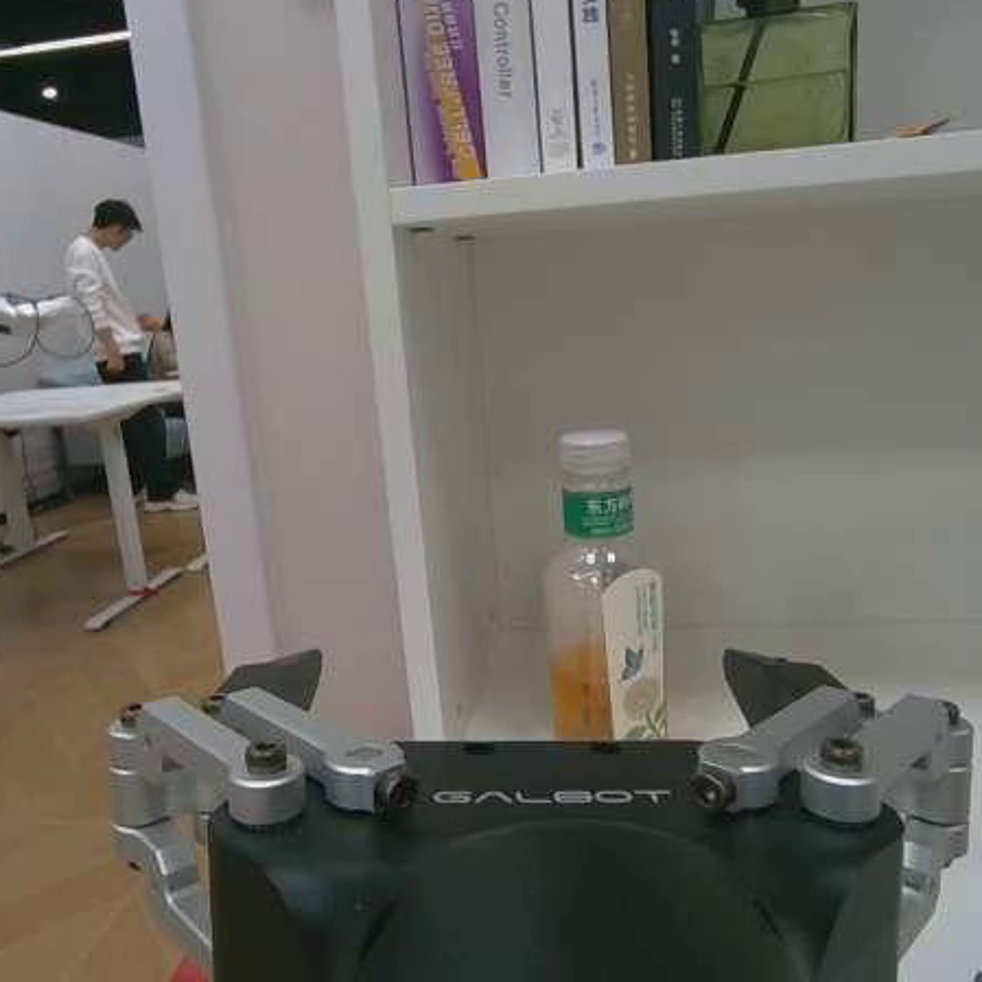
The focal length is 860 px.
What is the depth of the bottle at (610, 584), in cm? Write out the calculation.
True span ≈ 6.8 cm
Opposite edges: (543, 587), (659, 583)
Span in pixels = sqrt((659 - 543)^2 + (587 - 583)^2) = 116 px
Depth = focal length * true span / span in pixels = 860 * 6.8 / 116 = 50.4 cm
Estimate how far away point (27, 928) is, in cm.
152.8
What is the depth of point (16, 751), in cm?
214.7
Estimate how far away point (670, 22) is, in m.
0.450
